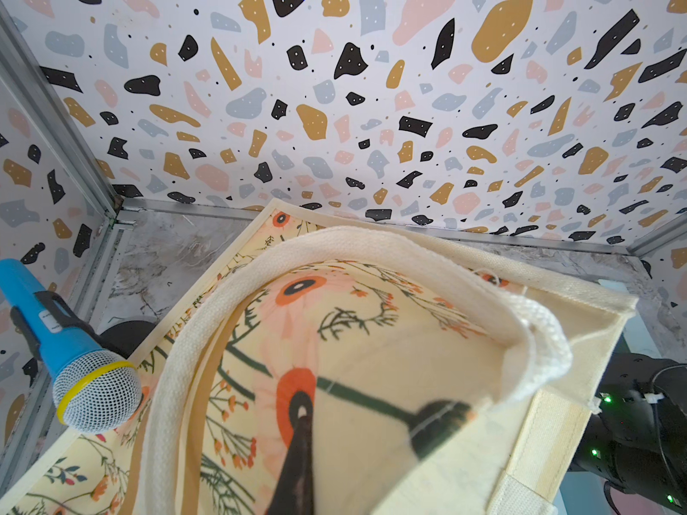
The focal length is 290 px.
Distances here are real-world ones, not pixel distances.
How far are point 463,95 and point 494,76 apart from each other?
40 mm

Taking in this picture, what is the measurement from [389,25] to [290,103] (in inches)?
5.97

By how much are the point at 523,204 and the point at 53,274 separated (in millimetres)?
852

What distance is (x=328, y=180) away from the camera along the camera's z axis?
0.535 metres

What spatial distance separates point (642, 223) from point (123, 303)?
1.062 meters

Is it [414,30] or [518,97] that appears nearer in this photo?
[414,30]

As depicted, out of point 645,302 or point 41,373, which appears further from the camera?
point 645,302

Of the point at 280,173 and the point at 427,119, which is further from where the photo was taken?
the point at 280,173

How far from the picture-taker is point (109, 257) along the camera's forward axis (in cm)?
45.4

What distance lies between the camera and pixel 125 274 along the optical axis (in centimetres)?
43.9

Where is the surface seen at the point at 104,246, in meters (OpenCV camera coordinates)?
(-0.413, -0.018, 0.469)

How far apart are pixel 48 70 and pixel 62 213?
187 mm

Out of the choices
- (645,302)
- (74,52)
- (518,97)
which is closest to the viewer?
(74,52)

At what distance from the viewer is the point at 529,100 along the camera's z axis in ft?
1.475

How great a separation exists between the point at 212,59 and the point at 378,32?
0.206m

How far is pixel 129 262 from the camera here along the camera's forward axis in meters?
0.450

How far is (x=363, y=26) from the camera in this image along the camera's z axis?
0.353 meters

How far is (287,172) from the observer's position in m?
0.512

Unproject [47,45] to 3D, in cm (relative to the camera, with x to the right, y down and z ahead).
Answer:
(-35.5, -23.8, 32.8)

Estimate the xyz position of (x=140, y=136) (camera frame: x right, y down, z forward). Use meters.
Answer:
(-0.315, -0.175, 0.429)

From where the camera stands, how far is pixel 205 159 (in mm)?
474

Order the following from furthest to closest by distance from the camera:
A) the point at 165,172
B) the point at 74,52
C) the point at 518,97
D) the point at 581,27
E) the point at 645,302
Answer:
the point at 645,302
the point at 165,172
the point at 518,97
the point at 581,27
the point at 74,52

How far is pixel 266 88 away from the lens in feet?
1.297
